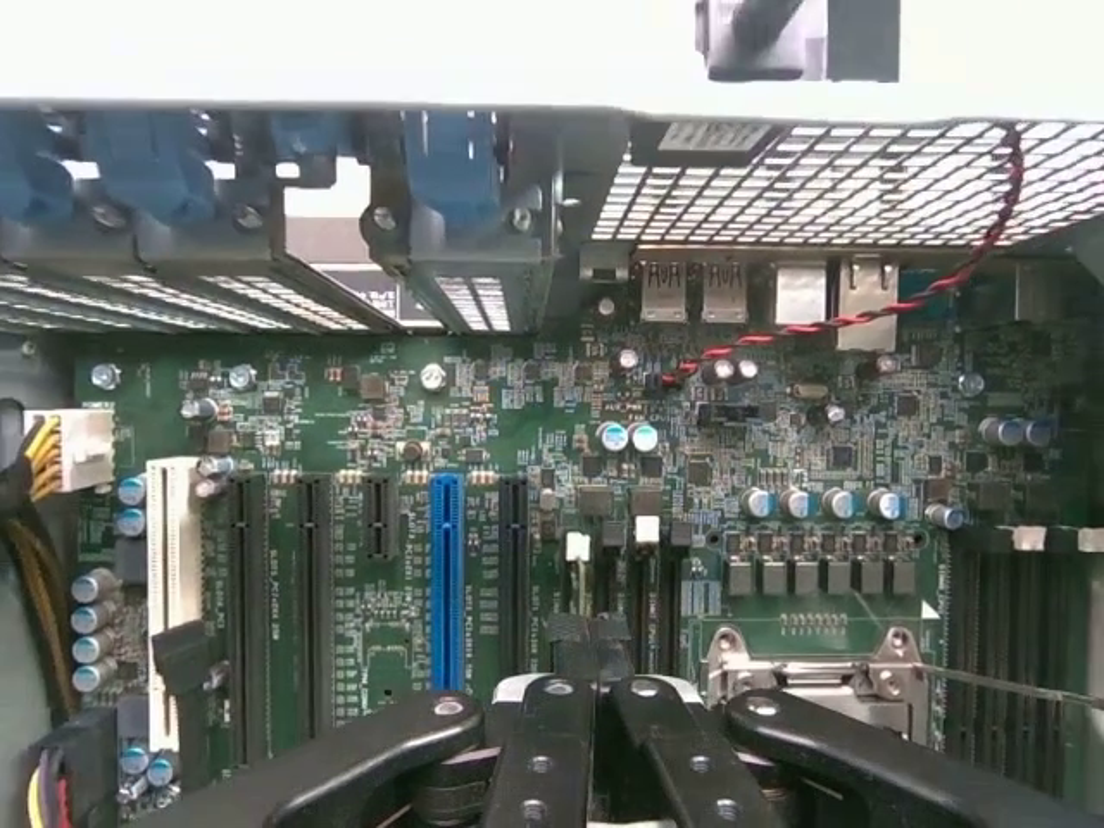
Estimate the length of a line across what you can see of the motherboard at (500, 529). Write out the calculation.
Physical size ≈ 32.0 cm
Edges: (80, 562), (1083, 484)
Size in pixels = √((1083 - 80)² + (562 - 484)²) = 1006 px
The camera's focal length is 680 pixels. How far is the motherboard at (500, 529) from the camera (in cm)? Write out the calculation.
Depth = focal length × physical size / size in pixels = 680 × 32.0 / 1006 = 21.6 cm
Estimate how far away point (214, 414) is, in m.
0.208
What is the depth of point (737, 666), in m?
0.212
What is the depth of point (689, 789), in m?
0.077
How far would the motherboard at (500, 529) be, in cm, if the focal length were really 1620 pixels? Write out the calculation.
Depth = focal length × physical size / size in pixels = 1620 × 32.0 / 1006 = 51.5 cm
